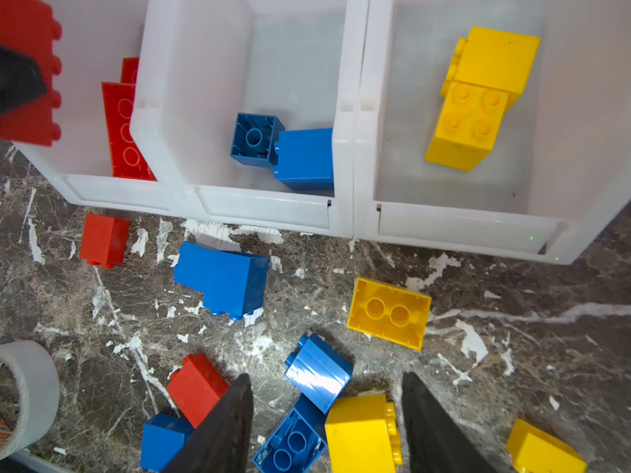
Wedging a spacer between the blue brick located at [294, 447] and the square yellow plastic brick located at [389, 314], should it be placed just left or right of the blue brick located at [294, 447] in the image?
right
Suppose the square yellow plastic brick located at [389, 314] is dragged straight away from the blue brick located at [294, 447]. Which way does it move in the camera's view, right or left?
right
